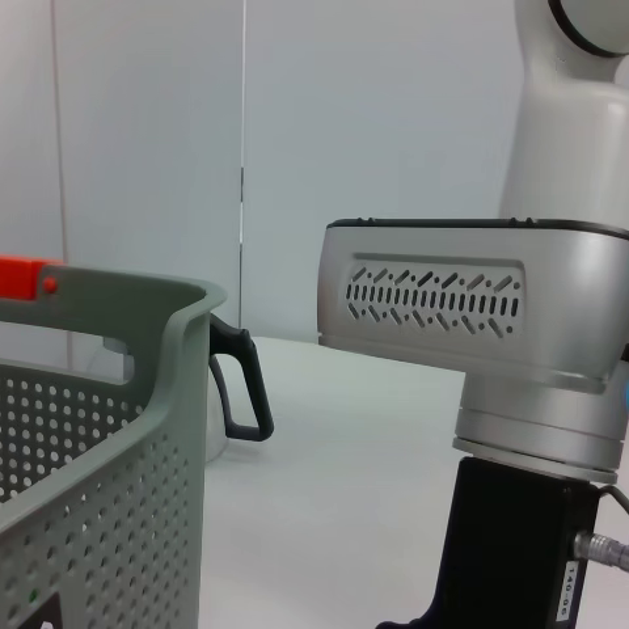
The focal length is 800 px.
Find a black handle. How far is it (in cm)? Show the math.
Location: (250, 385)
Opposite edges: (224, 322), (252, 441)
Span in the image = √((252 - 224)² + (441 - 322)²) = 122 px
Actual span ≈ 10.2 cm
Distance = focal length × actual span / span in the image = 800 × 10.2 / 122 = 66.9 cm
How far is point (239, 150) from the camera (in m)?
0.960
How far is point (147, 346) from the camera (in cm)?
42.2
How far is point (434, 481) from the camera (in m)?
0.606
